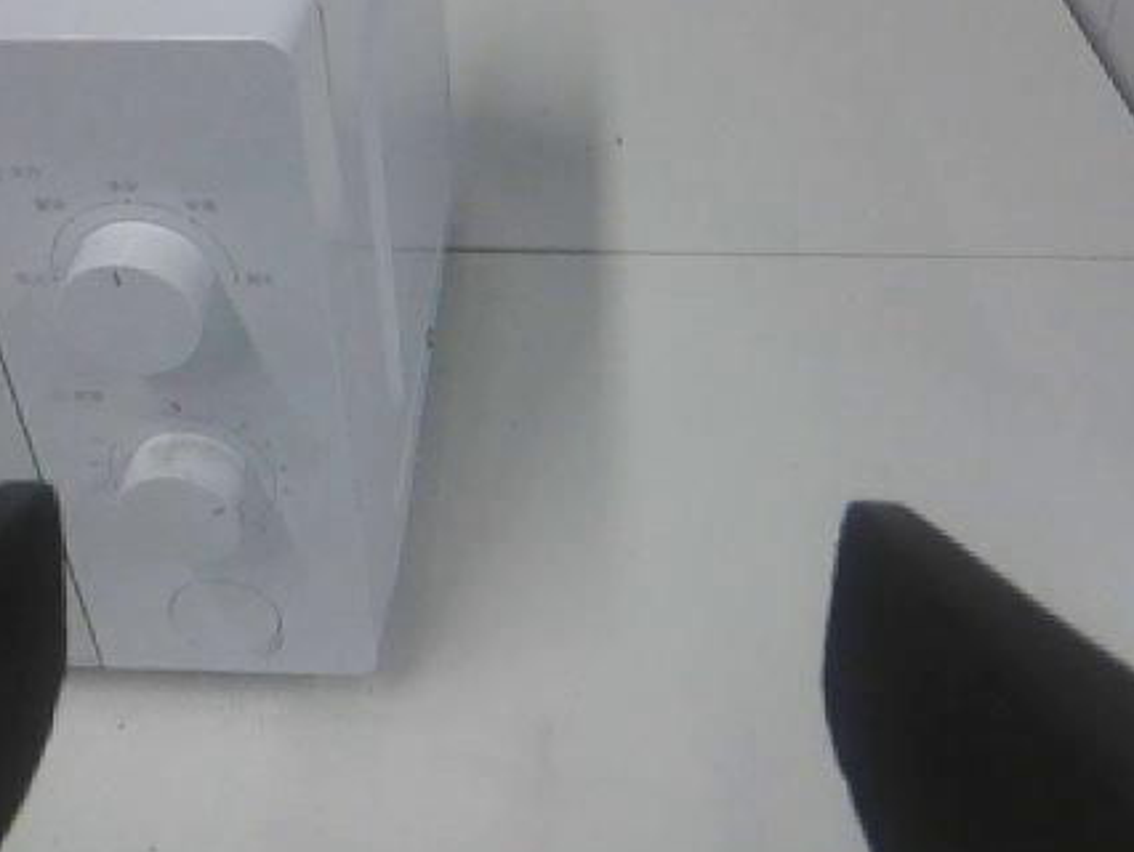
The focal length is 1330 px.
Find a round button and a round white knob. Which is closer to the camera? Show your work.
Round button: at (224, 619), depth: about 41.7 cm
Round white knob: at (134, 288), depth: about 32.1 cm
Compare the depths: 32.1 < 41.7
Closer: round white knob
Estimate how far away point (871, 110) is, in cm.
69.2
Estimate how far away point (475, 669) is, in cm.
44.8
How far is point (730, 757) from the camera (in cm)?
41.6
